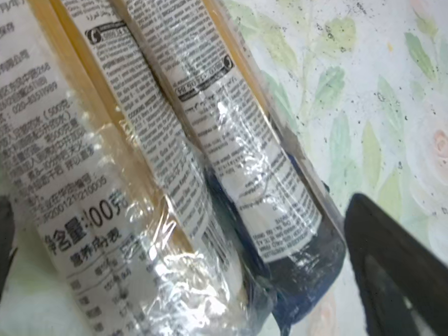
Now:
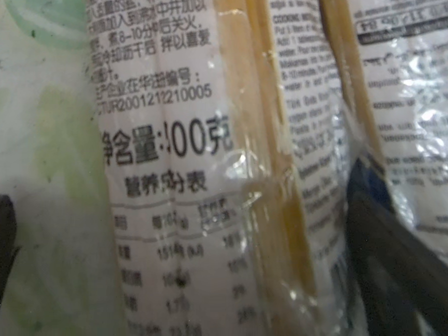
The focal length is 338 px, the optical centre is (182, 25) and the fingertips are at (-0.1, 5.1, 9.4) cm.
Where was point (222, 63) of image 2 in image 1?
[107, 160]
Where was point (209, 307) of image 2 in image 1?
[143, 299]
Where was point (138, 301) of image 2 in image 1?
[103, 323]
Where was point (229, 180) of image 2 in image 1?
[132, 223]
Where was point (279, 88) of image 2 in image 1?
[144, 155]
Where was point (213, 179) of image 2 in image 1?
[123, 228]
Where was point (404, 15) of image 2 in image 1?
[198, 78]
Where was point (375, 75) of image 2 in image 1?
[194, 117]
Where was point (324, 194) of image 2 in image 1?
[187, 199]
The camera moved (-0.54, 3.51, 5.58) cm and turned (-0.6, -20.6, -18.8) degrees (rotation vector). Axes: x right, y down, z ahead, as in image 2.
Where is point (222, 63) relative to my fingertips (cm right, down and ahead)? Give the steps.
Same point in image 1: (107, 160)
Lens distortion: small, but non-square pixels can throw off triangulation
Depth: about 8.1 cm
Right of the camera = (x - centre x) * depth / focal length = (222 - 182) * 8.1 / 338 = 1.0 cm
Down from the camera = (y - centre y) * depth / focal length = (63 - 25) * 8.1 / 338 = 0.9 cm
From the fingertips = (right, down, depth) - fingertips = (1.0, 0.9, 8.1) - (-0.1, 5.1, 9.4) = (1.1, -4.2, -1.3) cm
Between the fingers? no
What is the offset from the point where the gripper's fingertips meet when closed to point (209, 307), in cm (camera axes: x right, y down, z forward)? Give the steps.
Same point in image 1: (143, 299)
Lens distortion: small, but non-square pixels can throw off triangulation
Depth: about 7.6 cm
Right of the camera: about 0.6 cm
Down from the camera: about 5.9 cm
From the fingertips = (right, down, depth) - fingertips = (0.6, 5.9, 7.6) - (-0.1, 5.1, 9.4) = (0.7, 0.8, -1.8) cm
Between the fingers? yes
